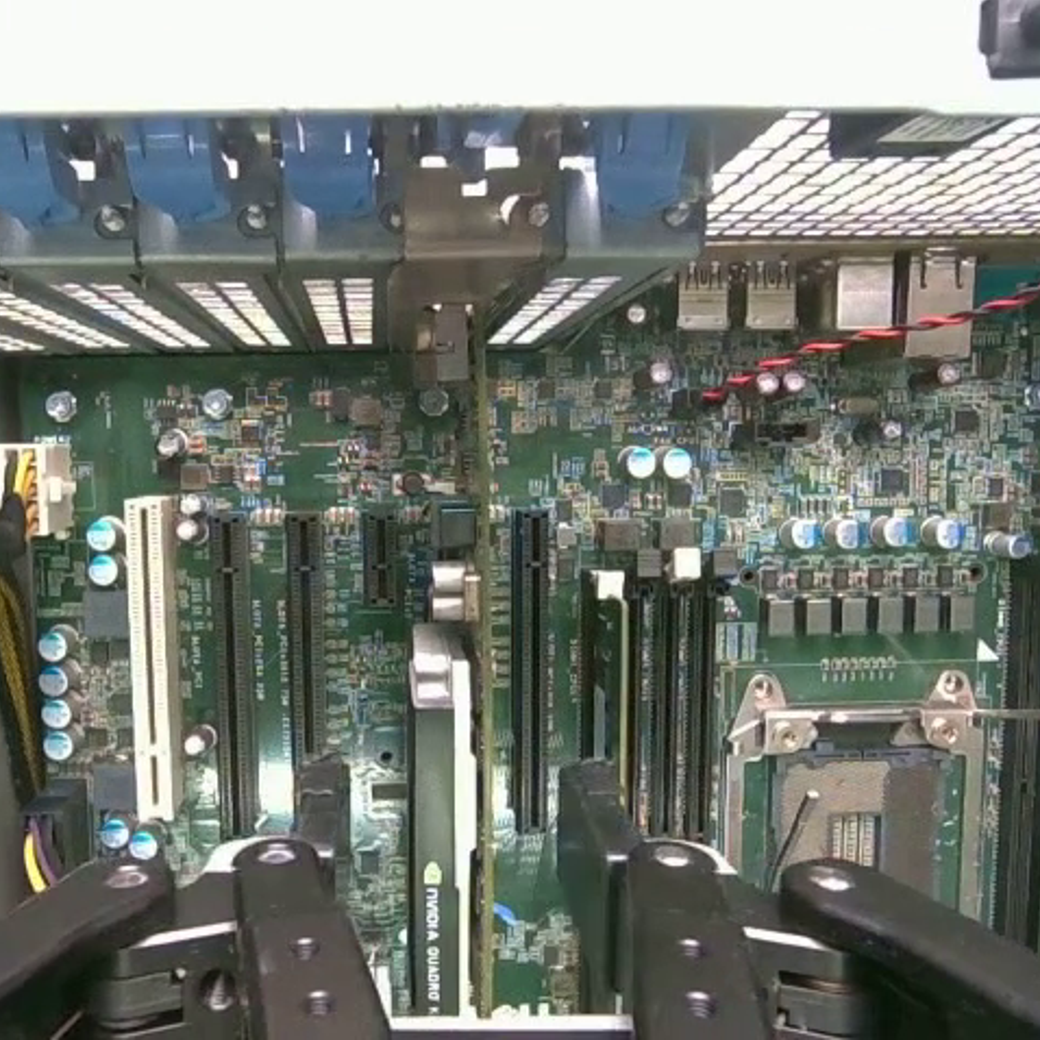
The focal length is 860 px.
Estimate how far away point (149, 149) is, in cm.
10.8
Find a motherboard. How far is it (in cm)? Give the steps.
Pixel: (738, 595)
Edges: (45, 692), (1019, 628)
Apparent size = √((1019 − 45)² + (692 − 628)²) = 976 px
Actual size ≈ 27.6 cm
Depth = focal length × actual size ÷ apparent size = 860 × 27.6 ÷ 976 = 24.3 cm
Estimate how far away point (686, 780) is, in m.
0.244
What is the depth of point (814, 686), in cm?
24.4
